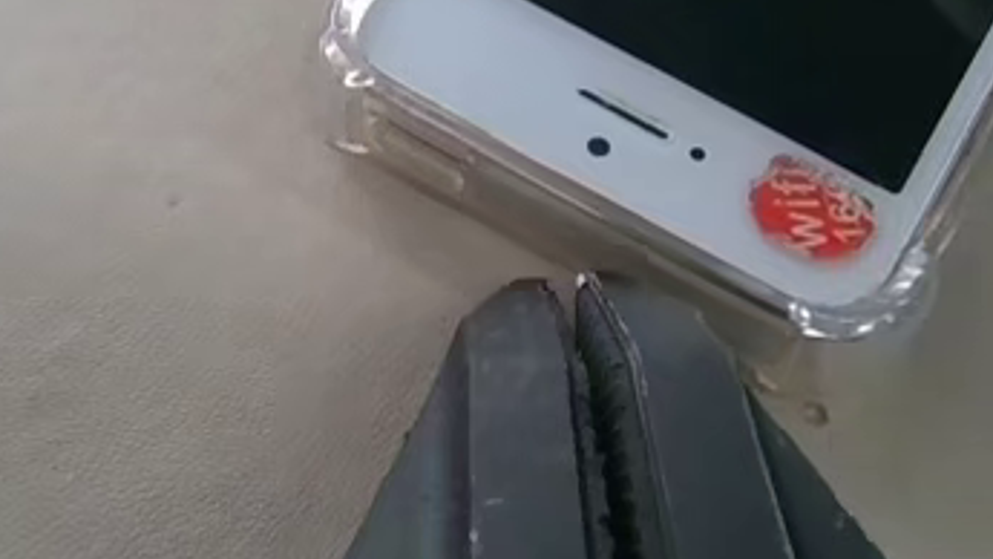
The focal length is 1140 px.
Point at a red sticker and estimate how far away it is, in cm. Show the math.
Location: (804, 208)
Opposite edges: (756, 184), (867, 240)
Size in the image = √((867 − 756)² + (240 − 184)²) = 124 px
True size ≈ 1.1 cm
Depth = focal length × true size ÷ size in the image = 1140 × 1.1 ÷ 124 = 10.1 cm
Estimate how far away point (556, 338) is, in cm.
8.4
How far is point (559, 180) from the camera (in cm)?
10.3
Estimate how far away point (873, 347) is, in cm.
10.9
